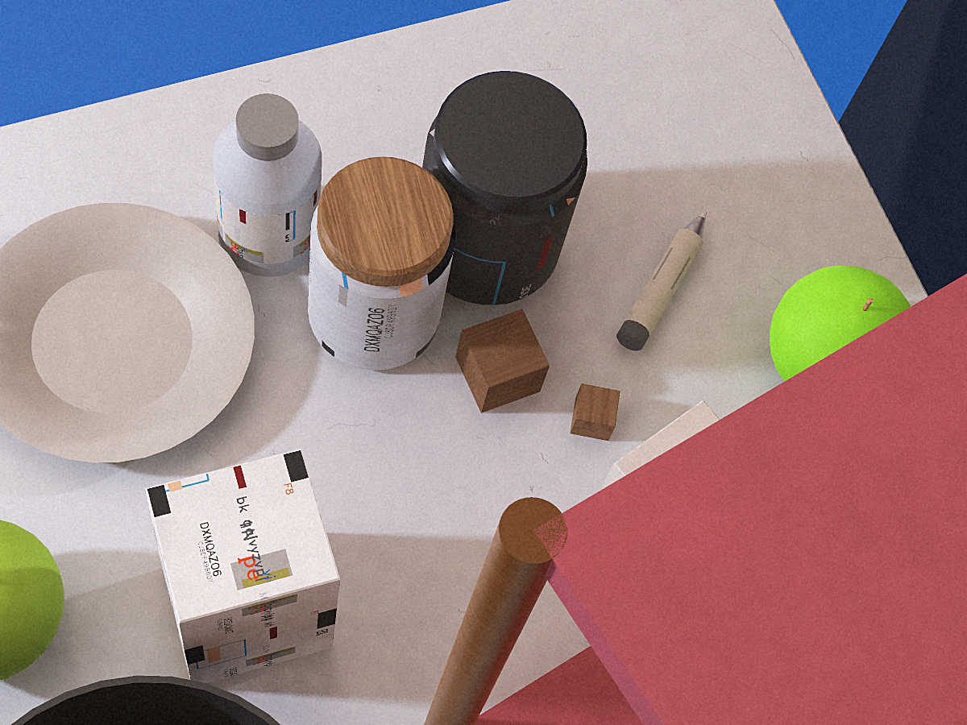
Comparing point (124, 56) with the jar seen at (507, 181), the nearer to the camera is the jar seen at (507, 181).
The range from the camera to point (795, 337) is 86 centimeters.
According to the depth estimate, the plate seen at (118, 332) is 87 centimeters from the camera.
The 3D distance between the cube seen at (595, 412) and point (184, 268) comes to 23 centimeters.
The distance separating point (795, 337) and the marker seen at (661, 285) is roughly 8 centimeters.
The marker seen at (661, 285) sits 90 centimeters from the camera.
